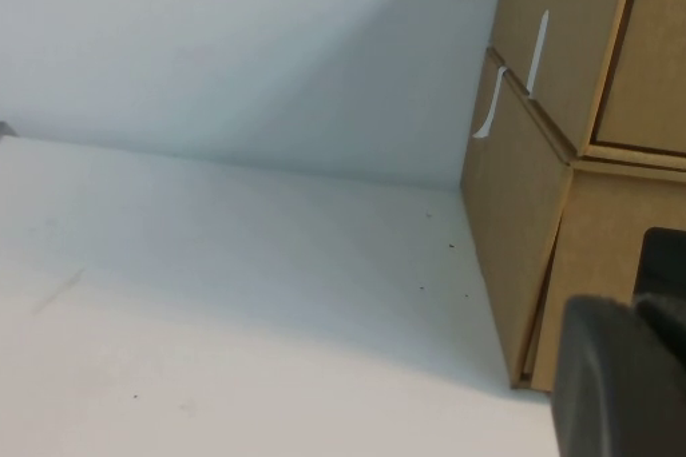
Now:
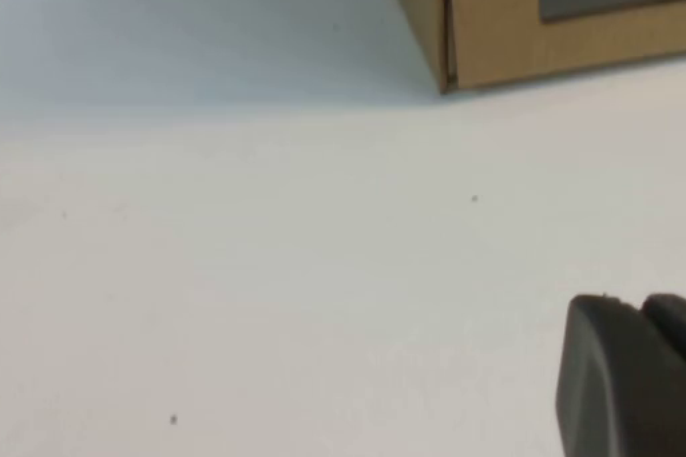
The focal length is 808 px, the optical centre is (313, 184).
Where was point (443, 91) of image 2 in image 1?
[513, 386]
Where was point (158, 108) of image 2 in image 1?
[248, 313]
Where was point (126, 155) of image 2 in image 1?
[209, 347]
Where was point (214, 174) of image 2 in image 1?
[284, 392]
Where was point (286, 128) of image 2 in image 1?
[360, 371]
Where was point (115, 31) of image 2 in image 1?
[228, 230]
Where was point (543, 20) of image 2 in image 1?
hidden
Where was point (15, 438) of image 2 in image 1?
out of view
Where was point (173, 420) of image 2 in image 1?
out of view
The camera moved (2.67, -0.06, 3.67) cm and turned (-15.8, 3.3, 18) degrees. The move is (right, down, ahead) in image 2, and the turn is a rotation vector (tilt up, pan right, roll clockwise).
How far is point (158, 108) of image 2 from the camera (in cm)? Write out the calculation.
Match in image 1: (248, 313)
Lens distortion: small
With the camera's turn undone = (248, 313) rotated by (15.8, -3.3, -18) degrees = (210, 113)
Shift in x = 210 - 158 = 52 px
Pixels from centre = 210 - 313 = -103 px
Depth = (focal length * move right - pixels from centre * move ahead) / shift = (808 * 2.67 - (-103) * 3.67) / 52 = (2157.36 - (-378.01)) / 52 = 2535.37 / 52 = 48.8 cm
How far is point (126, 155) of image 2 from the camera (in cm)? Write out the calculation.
Match in image 1: (209, 347)
Lens distortion: small
With the camera's turn undone = (209, 347) rotated by (15.8, -3.3, -18) degrees = (185, 157)
Shift in x = 185 - 126 = 59 px
Pixels from centre = 185 - 313 = -128 px
Depth = (focal length * move right - pixels from centre * move ahead) / shift = (808 * 2.67 - (-128) * 3.67) / 59 = (2157.36 - (-469.76)) / 59 = 2627.12 / 59 = 44.5 cm
